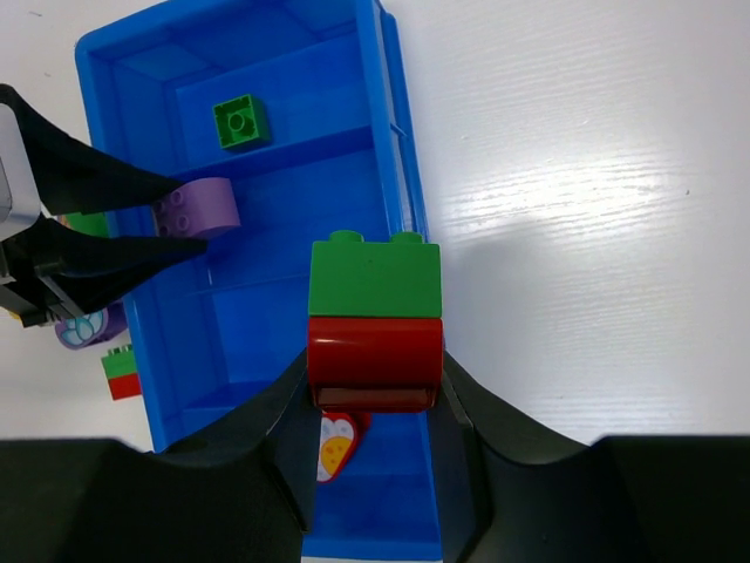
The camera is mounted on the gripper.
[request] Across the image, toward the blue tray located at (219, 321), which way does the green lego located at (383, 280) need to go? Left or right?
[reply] left
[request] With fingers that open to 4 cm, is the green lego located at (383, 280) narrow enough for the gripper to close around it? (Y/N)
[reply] Y
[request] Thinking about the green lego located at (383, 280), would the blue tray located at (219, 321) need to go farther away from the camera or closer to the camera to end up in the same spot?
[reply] closer
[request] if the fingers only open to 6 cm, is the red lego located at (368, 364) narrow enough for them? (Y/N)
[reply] Y
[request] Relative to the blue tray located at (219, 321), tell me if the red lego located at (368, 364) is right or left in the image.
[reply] right
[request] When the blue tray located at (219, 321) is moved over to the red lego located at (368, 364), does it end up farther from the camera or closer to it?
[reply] closer
